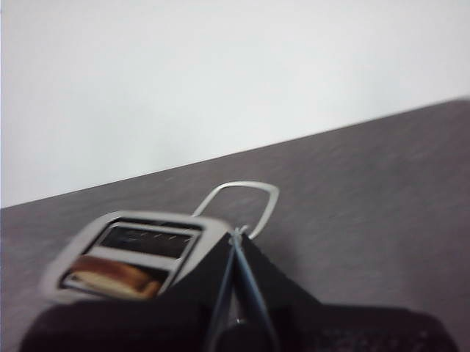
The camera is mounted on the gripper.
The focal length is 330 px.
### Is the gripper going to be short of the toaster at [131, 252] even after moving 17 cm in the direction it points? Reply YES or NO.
YES

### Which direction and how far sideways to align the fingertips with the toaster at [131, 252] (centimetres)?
left: 14.1

